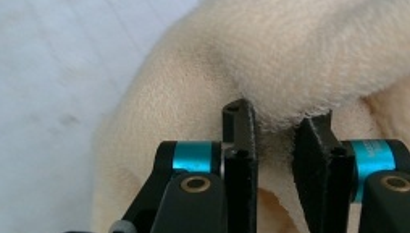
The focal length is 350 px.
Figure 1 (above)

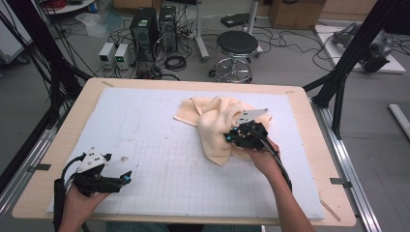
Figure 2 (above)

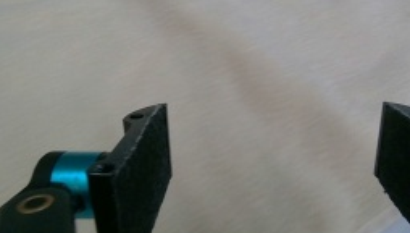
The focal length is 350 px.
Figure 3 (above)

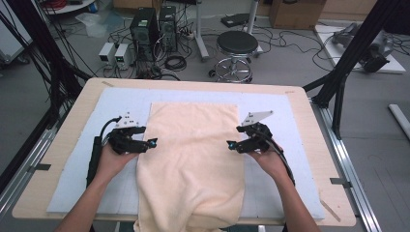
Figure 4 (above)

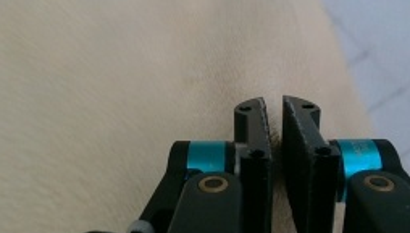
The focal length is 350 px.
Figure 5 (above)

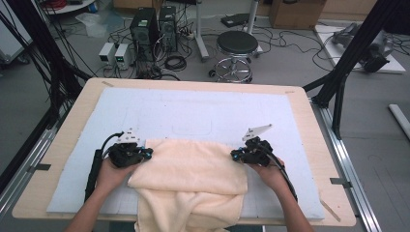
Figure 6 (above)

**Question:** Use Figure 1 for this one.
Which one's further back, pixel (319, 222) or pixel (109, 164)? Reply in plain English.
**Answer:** That would be pixel (109, 164).

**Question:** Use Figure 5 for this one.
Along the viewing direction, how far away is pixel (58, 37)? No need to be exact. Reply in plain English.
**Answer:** It's roughly 0.16 metres from the lens.

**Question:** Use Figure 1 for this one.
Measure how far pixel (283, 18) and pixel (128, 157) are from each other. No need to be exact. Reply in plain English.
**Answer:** It's about 0.10 metres.

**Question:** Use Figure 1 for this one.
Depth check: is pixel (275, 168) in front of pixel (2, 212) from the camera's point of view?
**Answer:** Yes.

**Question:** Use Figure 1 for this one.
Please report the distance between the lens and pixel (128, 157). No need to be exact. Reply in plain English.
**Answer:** Approximately 0.17 metres.

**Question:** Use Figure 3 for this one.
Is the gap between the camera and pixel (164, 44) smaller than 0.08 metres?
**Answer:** No.

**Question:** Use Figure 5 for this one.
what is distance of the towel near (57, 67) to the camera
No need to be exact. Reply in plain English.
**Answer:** It's 0.16 metres away.

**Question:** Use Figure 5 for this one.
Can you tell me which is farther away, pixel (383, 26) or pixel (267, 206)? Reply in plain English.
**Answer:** Pixel (383, 26), I'd say.

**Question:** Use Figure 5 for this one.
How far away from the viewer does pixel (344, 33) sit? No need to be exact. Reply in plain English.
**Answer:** The camera is 0.14 metres from pixel (344, 33).

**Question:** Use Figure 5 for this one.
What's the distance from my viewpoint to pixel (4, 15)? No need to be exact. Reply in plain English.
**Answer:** Estimated at 0.18 metres.

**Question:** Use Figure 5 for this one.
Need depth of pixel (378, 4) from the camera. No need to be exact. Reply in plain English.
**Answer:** I'd say 0.14 metres.

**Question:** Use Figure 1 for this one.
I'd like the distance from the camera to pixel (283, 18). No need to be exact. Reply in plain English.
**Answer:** Close to 0.14 metres.

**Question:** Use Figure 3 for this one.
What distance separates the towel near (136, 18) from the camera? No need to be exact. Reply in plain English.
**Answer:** Roughly 0.22 metres.

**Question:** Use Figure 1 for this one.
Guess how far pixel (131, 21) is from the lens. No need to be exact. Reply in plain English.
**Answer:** Somewhere near 0.24 metres.

